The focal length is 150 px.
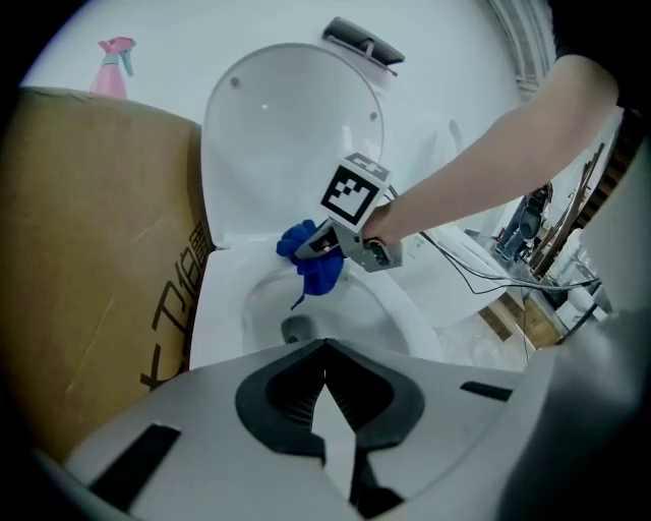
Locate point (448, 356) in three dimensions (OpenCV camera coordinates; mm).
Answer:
(646, 496, 602)

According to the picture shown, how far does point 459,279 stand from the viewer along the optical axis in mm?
554

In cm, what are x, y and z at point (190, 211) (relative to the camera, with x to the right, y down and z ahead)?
(-24.4, -9.3, 22.1)

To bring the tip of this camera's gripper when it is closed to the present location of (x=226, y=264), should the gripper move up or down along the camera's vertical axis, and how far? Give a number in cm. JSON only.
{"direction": "up", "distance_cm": 5.0}

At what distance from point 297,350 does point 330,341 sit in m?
0.024

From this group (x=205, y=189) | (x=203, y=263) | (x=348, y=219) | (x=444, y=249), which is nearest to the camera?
(x=348, y=219)

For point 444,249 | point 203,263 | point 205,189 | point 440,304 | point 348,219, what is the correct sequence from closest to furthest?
1. point 348,219
2. point 205,189
3. point 203,263
4. point 444,249
5. point 440,304

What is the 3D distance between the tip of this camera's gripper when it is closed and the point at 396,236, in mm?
160

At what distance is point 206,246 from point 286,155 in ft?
0.846

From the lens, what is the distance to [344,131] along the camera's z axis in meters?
0.259

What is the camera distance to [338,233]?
19.6 centimetres

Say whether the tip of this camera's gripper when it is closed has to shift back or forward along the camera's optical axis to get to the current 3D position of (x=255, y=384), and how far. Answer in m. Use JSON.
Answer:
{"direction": "back", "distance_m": 0.056}

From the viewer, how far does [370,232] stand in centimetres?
21.0

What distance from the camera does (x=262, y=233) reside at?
315mm

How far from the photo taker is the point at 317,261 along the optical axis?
273 millimetres

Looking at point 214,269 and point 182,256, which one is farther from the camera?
point 214,269

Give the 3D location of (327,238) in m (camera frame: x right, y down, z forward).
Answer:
(0.003, -0.034, 0.222)

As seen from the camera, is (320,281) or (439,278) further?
(439,278)

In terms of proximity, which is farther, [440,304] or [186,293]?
[440,304]

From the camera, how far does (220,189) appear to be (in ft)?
0.760

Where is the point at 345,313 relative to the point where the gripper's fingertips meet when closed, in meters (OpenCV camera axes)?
(0.045, 0.081, 0.274)

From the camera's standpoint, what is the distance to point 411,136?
57.2 centimetres

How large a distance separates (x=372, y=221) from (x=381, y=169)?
0.069 m

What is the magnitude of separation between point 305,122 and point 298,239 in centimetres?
22.6

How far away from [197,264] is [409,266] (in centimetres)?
86.2

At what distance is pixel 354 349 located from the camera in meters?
0.089

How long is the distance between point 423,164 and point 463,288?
69.1cm
